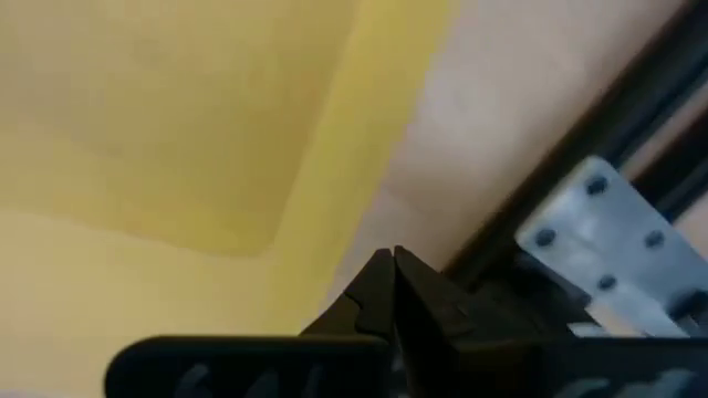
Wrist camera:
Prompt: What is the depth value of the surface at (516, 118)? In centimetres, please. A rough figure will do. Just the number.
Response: 16

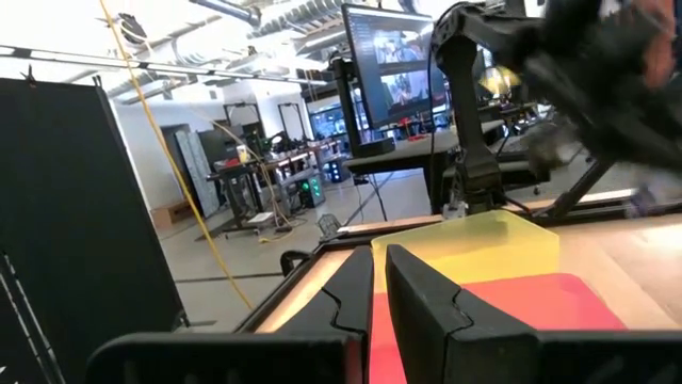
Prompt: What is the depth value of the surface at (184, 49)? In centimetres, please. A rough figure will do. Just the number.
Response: 478

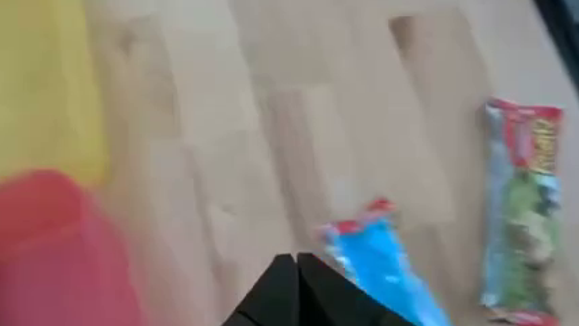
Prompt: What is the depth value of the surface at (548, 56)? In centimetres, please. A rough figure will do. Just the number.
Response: 27

